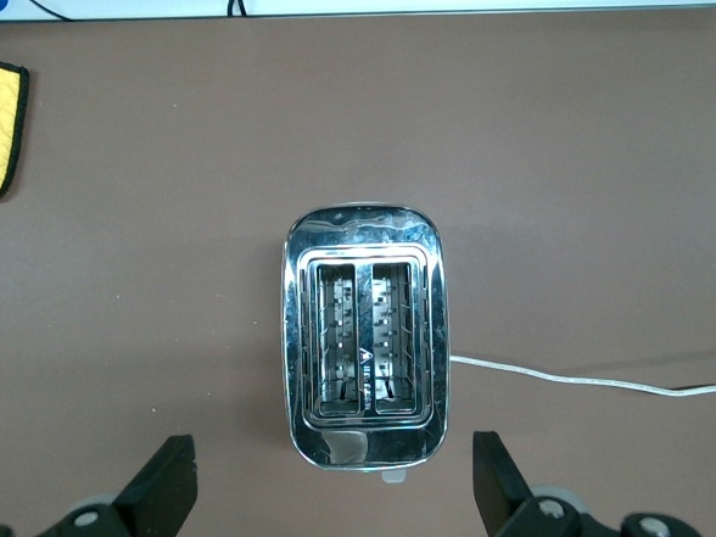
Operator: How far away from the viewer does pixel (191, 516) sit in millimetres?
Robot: The camera is 609 mm from pixel (191, 516).
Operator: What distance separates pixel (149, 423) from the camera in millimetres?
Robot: That's 612 mm.
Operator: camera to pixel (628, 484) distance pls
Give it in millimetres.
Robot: I'd estimate 608 mm.
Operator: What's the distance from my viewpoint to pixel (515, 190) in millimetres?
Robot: Somewhere near 622 mm.
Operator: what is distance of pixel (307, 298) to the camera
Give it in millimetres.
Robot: Approximately 439 mm.
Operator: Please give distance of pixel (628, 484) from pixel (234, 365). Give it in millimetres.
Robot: approx 541 mm
